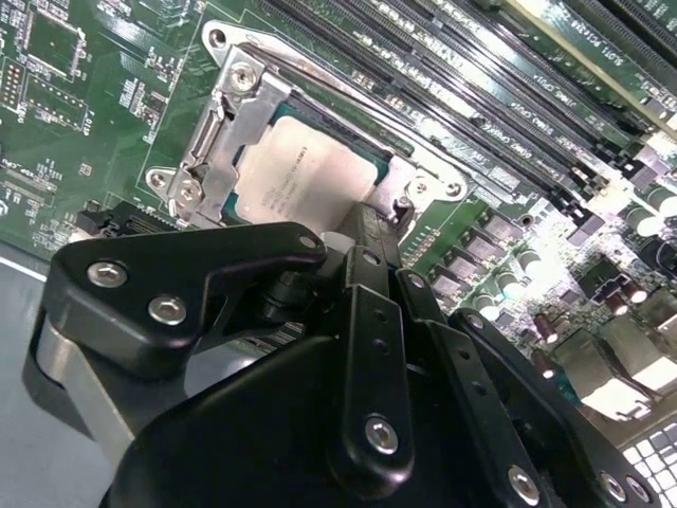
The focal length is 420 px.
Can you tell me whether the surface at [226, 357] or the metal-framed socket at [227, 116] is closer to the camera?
metal-framed socket at [227, 116]
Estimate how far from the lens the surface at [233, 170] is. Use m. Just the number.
0.148
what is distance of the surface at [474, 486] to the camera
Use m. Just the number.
0.068
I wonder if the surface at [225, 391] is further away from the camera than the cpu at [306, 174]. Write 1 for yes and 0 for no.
0
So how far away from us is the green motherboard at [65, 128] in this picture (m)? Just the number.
0.150
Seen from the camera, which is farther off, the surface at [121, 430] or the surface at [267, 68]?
surface at [267, 68]
